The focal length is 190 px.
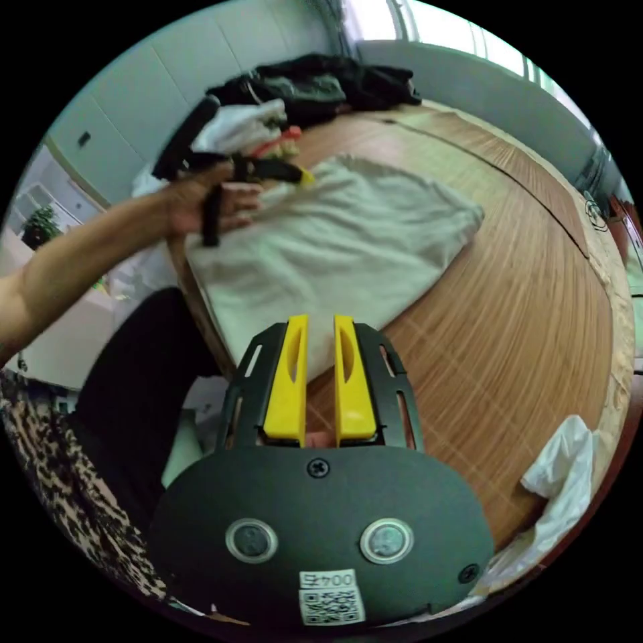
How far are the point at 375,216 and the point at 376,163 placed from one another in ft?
0.456

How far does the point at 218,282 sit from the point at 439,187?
0.380 m

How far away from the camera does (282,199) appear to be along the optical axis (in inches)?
11.14

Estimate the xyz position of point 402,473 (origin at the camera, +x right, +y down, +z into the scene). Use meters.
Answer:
(0.023, 0.043, 0.041)

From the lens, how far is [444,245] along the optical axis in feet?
0.668

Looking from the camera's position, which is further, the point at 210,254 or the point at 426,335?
the point at 210,254

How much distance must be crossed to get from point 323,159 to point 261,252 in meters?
0.318

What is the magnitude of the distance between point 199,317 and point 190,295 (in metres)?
0.052

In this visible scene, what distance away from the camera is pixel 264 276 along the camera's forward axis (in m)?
0.239

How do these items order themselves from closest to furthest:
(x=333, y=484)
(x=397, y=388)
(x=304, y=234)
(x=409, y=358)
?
(x=333, y=484)
(x=397, y=388)
(x=409, y=358)
(x=304, y=234)

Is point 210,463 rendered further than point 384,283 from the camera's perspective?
No

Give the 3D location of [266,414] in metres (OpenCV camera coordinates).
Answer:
(-0.022, 0.034, 0.065)

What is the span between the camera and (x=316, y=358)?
0.201 meters

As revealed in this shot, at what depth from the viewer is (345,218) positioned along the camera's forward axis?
0.252 meters

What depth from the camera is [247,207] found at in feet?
0.848

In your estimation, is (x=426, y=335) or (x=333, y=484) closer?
(x=333, y=484)

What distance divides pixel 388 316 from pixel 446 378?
9.9 cm

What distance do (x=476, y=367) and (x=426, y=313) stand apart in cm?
9.2

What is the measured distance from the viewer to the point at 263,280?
23.7 cm

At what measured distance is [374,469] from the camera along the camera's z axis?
43 mm

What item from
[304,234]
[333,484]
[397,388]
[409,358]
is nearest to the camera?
[333,484]

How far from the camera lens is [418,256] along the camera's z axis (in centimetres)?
21.7

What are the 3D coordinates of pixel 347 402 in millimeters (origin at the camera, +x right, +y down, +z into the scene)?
(10, 30, 70)
